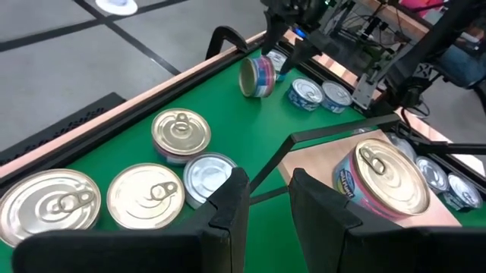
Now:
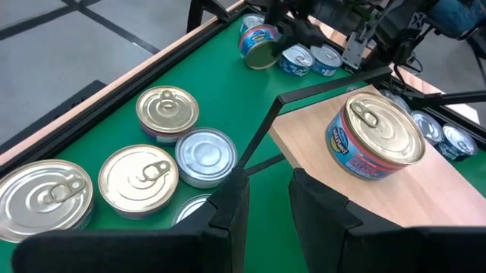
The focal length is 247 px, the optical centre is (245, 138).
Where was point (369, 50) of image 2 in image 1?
[379, 92]
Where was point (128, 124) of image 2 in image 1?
[140, 142]
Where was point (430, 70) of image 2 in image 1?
[437, 113]
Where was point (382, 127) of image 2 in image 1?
[388, 174]
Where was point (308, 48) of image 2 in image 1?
[320, 84]
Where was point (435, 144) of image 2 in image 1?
[439, 192]
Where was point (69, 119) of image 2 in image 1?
[86, 130]
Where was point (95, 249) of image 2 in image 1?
on the gripper
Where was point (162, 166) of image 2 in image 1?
[170, 187]
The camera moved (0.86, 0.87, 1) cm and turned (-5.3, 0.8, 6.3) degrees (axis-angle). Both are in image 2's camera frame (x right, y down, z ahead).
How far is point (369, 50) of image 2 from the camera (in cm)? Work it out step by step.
Same point in image 1: (379, 92)
Lens distortion: small
With the camera's turn undone = (379, 92) rotated by (5.3, -0.8, -6.3) degrees = (371, 54)
Disparity in y = 54 - 50 = 4 px, too small to triangulate
Estimated depth: about 71.7 cm
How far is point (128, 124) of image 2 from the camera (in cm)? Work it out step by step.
Same point in image 1: (140, 142)
Lens distortion: small
With the camera's turn undone = (140, 142) rotated by (5.3, -0.8, -6.3) degrees = (136, 131)
Disparity in x = 136 - 128 = 8 px, too small to triangulate
Estimated depth: about 37.1 cm
